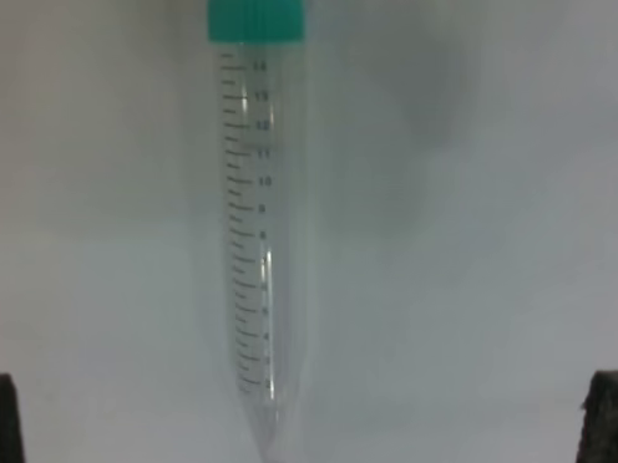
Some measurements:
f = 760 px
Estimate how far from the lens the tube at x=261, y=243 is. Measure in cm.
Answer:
roughly 18.1 centimeters
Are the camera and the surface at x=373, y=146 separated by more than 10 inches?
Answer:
nope
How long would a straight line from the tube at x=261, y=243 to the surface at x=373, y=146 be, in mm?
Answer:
roughly 35 millimeters
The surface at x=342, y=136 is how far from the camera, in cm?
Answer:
roughly 17.6 centimeters
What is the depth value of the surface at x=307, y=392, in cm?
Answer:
roughly 19.1 centimeters
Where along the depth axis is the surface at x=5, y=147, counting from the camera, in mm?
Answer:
roughly 175 millimeters
